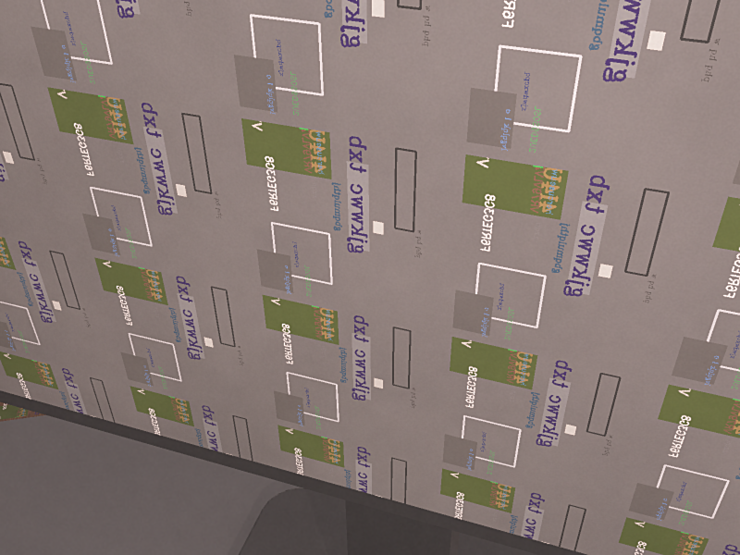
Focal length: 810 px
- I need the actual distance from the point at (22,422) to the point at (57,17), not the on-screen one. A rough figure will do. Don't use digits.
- four hundred twenty-three millimetres
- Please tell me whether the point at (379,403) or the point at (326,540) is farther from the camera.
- the point at (326,540)
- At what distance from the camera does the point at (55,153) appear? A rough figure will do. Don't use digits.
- three hundred fourteen millimetres
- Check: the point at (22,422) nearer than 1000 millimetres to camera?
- yes
